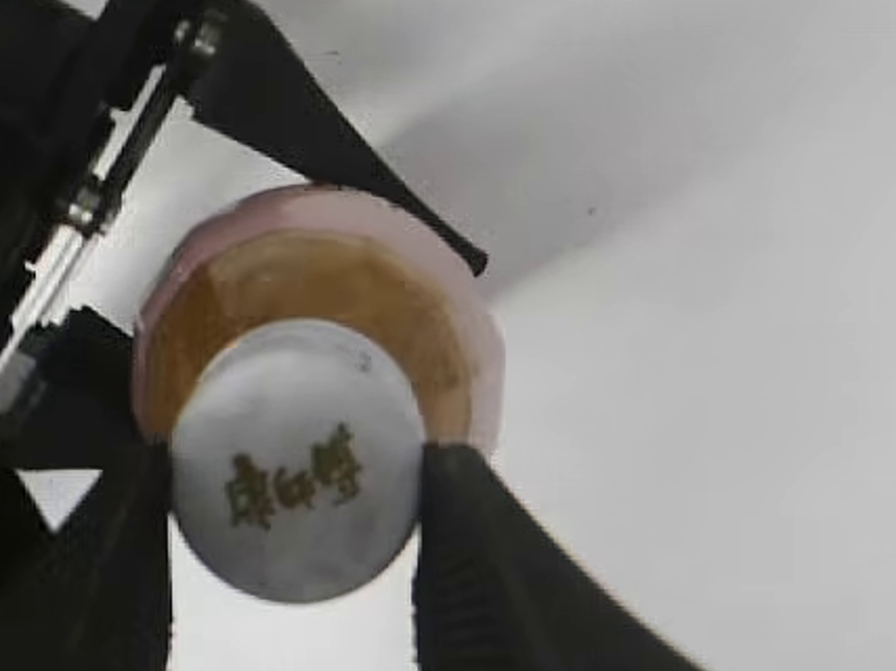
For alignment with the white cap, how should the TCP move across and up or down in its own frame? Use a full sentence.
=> Aligning the claw with the white cap in the end effector's frame takes 0.0 inches to the left and 0.6 inches up.
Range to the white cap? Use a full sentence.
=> In this image, the depth of the white cap is roughly 4.3 inches.
